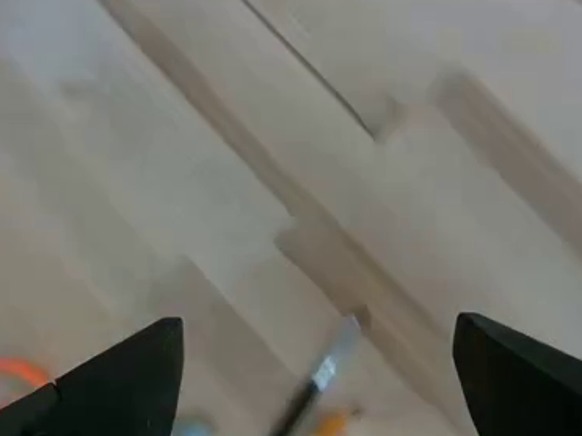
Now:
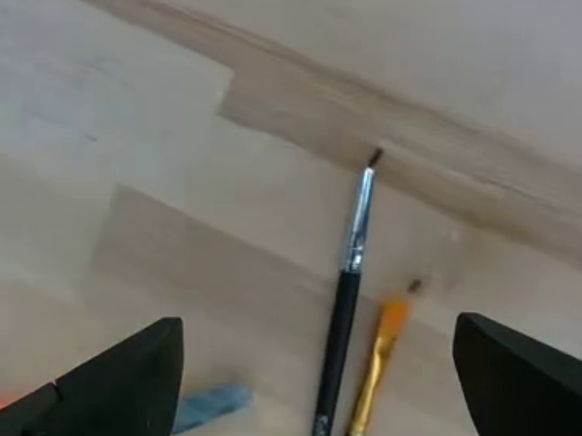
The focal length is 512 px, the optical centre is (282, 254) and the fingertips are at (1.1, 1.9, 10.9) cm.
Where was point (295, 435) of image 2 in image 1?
out of view
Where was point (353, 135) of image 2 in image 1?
[354, 293]
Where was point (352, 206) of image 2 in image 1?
[333, 336]
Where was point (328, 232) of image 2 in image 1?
[311, 347]
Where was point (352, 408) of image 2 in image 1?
out of view
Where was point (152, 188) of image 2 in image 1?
[207, 268]
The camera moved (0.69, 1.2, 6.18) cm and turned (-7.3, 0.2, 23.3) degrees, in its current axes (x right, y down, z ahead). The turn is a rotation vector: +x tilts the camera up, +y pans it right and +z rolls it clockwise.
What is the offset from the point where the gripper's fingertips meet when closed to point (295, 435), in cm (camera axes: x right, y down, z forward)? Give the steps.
Same point in image 1: out of view, so can't triangulate
Depth by eye ≈ 17.3 cm
Right of the camera = (x - centre x) * depth / focal length = (295 - 282) * 17.3 / 512 = 0.4 cm
Down from the camera = (y - centre y) * depth / focal length = (435 - 254) * 17.3 / 512 = 6.1 cm
Offset = (right, down, depth) - fingertips = (0.4, 6.1, 17.3) - (1.1, 1.9, 10.9) = (-0.7, 4.2, 6.4) cm
Between the fingers? no
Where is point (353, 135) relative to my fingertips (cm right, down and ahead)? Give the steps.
Same point in image 1: (354, 293)
Lens distortion: small
With the camera's turn undone = (354, 293) rotated by (7.3, -0.2, -23.3) degrees = (349, 198)
Parallax in y = 198 - 135 = 63 px
Pixels from centre = 198 - 254 = -56 px
Depth = (focal length * move down - pixels from centre * move ahead) / parallax = (512 * 1.2 - (-56) * 6.18) / 63 = (614.4 - (-346.08)) / 63 = 960.48 / 63 = 15.2 cm
Right of the camera = (x - centre x) * depth / focal length = (353 - 282) * 15.2 / 512 = 2.1 cm
Down from the camera = (y - centre y) * depth / focal length = (135 - 254) * 15.2 / 512 = -3.5 cm
Offset = (right, down, depth) - fingertips = (2.1, -3.5, 15.2) - (1.1, 1.9, 10.9) = (1.0, -5.4, 4.3) cm
Between the fingers? no
